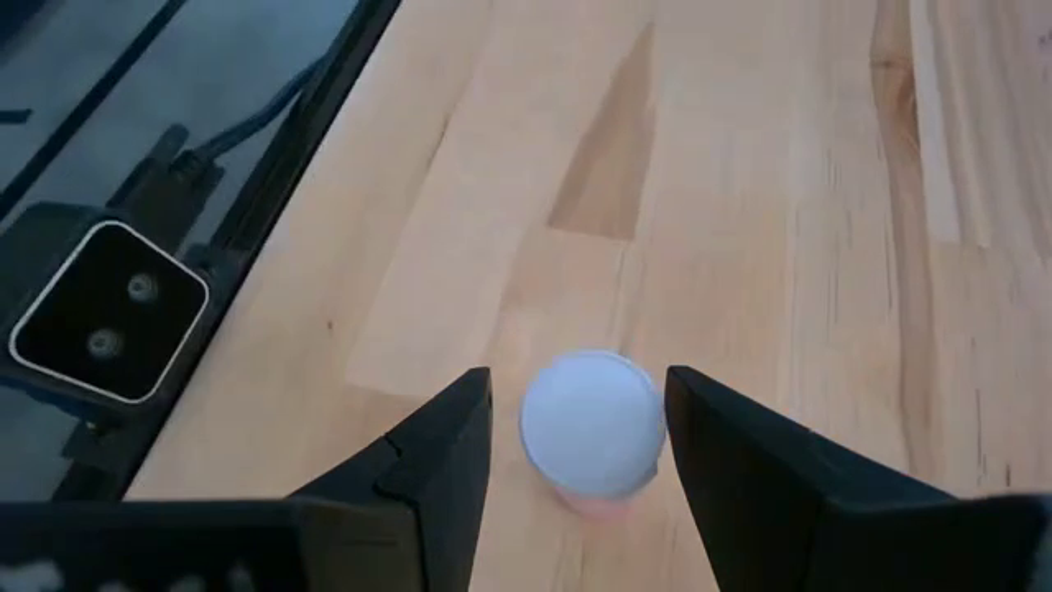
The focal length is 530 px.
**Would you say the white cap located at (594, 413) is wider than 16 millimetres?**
Yep.

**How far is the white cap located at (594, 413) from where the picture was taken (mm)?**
97

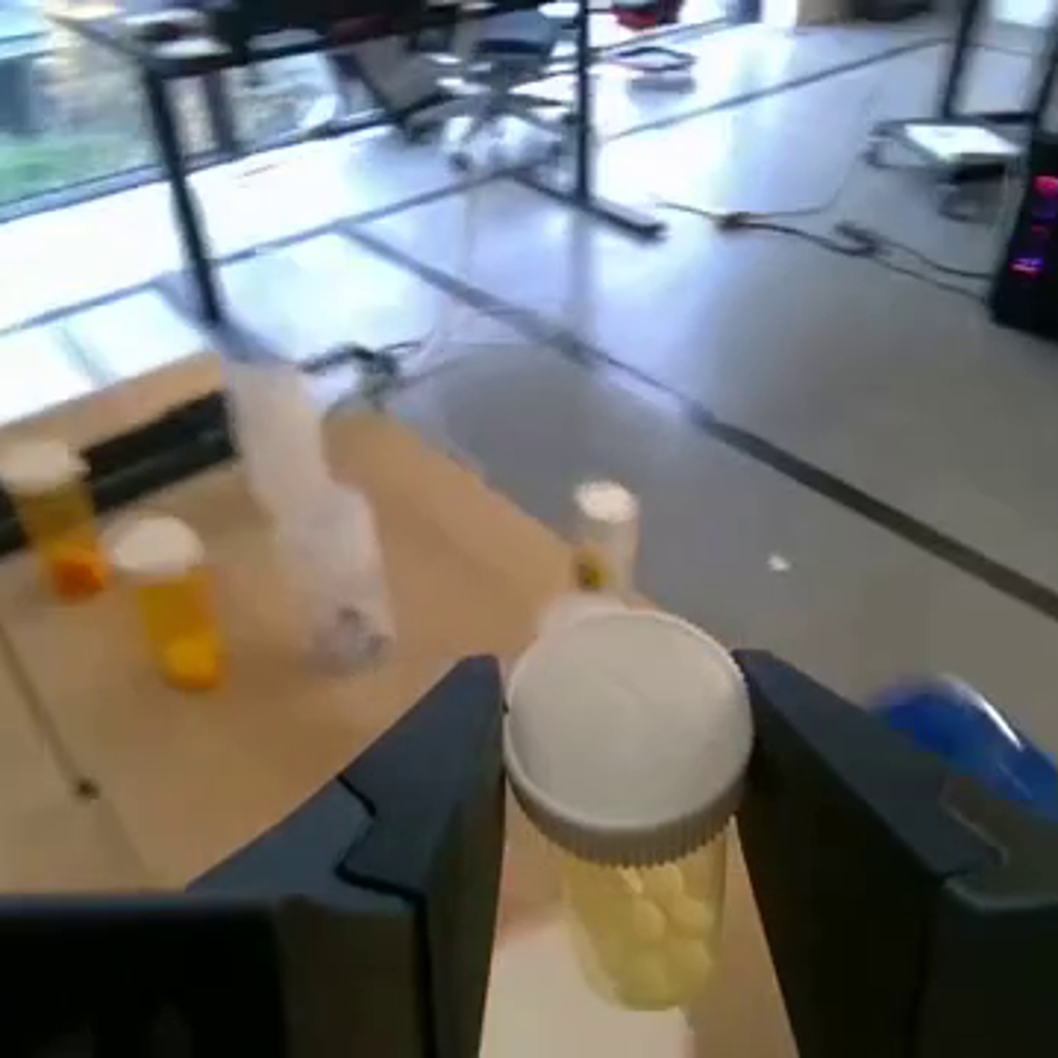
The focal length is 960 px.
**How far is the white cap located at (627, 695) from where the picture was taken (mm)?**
95

